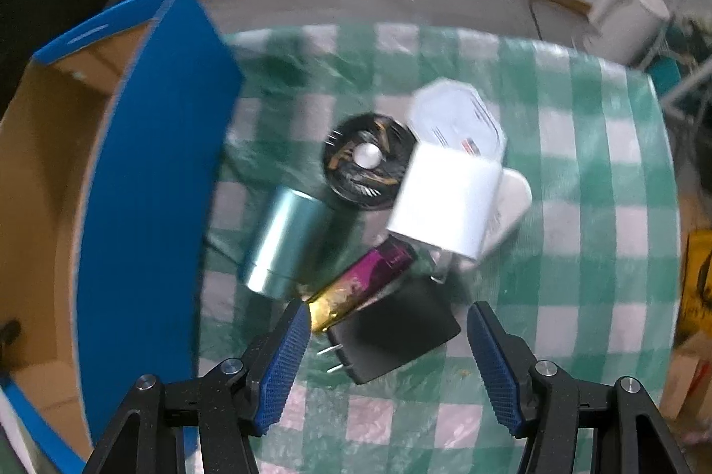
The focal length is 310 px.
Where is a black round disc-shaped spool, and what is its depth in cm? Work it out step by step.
Location: (371, 188)
Opposite edges: (349, 201), (380, 114)
Size in the image = √((380 - 349)² + (201 - 114)²) = 92 px
Physical size ≈ 5.7 cm
Depth = focal length · physical size / size in the image = 310 · 5.7 / 92 = 19.2 cm
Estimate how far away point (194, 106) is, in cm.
15.5
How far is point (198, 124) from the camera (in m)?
0.165
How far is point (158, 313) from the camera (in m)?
0.143
